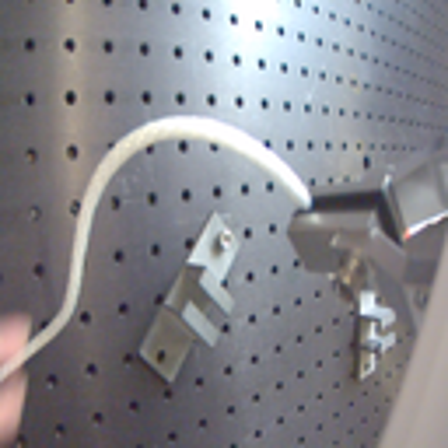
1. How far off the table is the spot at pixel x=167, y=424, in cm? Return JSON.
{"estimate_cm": 0.0}
